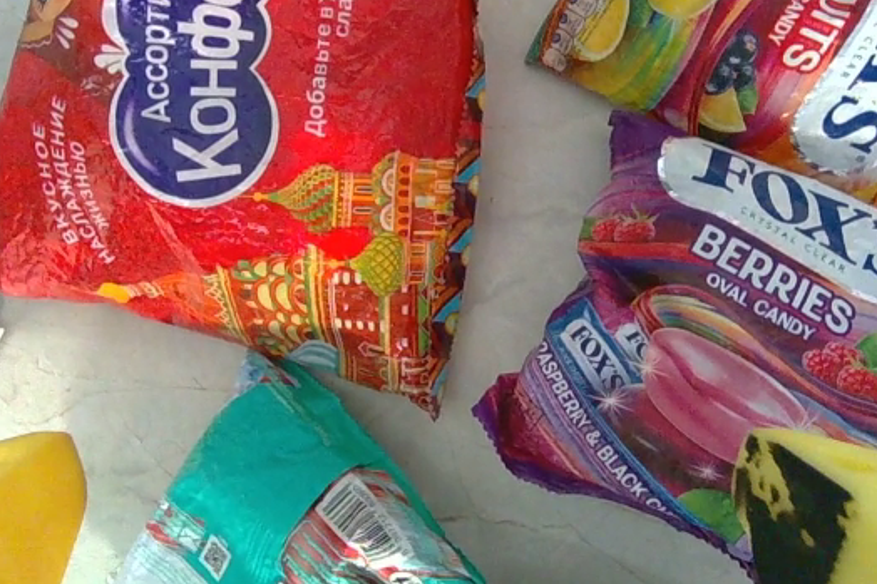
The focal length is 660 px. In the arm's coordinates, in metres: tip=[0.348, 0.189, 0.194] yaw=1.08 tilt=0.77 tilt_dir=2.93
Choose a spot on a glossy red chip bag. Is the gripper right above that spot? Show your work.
Glossy red chip bag: at (255, 133)
Where the gripper would land: (510, 428)
Offset right in the picture ≈ -0.083 m
Offset up in the picture ≈ 0.105 m
Picture right, in the arm's axes = (cos(yaw), sin(yaw)) = (cos(1.08), sin(1.08)) = (0.471, 0.882)
Picture up, in the arm's axes = (-sin(yaw), cos(yaw)) = (-0.882, 0.471)
Move = offset right × picture right + offset up × picture up = -0.083 × (0.471, 0.882) + 0.105 × (-0.882, 0.471) = (-0.132, -0.024) m
Goal = tip + move = (0.348, 0.189) + (-0.132, -0.024) = (0.216, 0.165) m
Distance to move = √((-0.132)² + (-0.024)²) = 0.134 m
Lined up (within 0.02 m)? 0.134 ≥ 0.02, so no
